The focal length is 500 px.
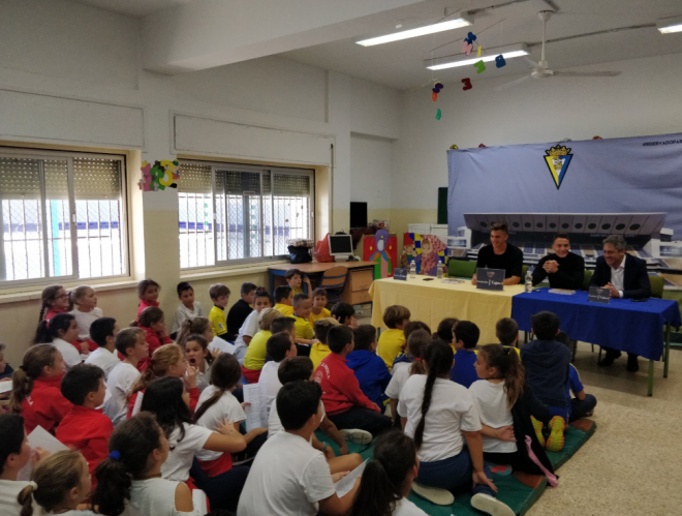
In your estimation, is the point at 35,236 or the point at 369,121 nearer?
the point at 35,236

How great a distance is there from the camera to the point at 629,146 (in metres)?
6.45

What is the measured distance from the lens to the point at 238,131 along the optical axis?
6402 mm

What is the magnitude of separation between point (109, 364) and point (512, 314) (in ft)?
10.9

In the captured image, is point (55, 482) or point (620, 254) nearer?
point (55, 482)

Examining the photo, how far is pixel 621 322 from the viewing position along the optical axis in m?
4.01

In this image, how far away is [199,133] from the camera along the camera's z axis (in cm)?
596

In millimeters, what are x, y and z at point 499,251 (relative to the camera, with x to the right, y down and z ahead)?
(1614, -63, 5043)

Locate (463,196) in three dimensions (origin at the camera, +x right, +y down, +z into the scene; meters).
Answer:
(1.96, -0.98, 7.95)

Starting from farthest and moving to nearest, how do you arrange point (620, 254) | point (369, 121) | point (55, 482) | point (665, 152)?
point (369, 121)
point (665, 152)
point (620, 254)
point (55, 482)

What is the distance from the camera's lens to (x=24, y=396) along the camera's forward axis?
2455 mm

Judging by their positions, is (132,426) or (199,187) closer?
(132,426)

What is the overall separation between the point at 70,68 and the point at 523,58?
5.75m

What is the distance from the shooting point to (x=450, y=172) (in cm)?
809

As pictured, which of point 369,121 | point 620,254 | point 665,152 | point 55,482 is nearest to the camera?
point 55,482

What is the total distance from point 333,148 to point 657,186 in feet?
14.7

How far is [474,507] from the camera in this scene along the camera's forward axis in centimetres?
248

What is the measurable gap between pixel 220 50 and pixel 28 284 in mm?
2963

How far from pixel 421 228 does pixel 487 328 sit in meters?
4.20

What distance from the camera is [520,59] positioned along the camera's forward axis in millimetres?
7094

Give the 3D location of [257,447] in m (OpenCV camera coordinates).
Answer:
(-0.47, 1.08, 2.82)

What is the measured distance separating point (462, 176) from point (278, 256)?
10.5 ft

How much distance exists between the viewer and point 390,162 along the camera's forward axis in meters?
9.43
